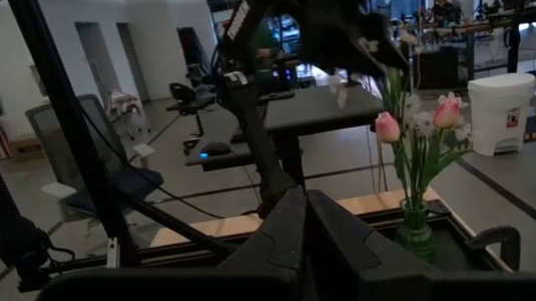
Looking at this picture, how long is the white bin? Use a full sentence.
Taking its longest dimension, the white bin measures about 65 cm.
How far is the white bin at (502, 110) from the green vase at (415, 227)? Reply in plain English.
Straight-line distance, the white bin to the green vase: 254 cm.
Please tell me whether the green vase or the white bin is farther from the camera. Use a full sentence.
In this photo, of the green vase and the white bin, the more distant one is the white bin.
